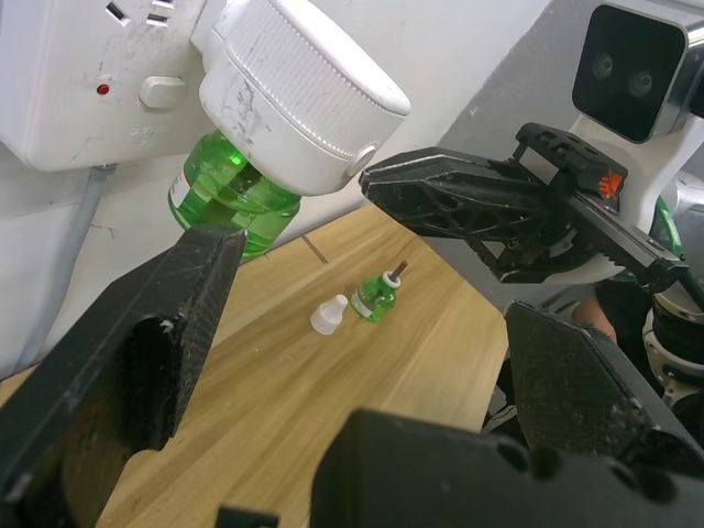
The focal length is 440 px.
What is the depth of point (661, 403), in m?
0.071
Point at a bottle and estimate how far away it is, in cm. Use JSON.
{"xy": [372, 301], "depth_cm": 44.9}
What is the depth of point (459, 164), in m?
0.145
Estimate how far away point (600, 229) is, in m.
0.153
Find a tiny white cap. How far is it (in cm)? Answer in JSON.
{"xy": [326, 318], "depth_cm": 40.1}
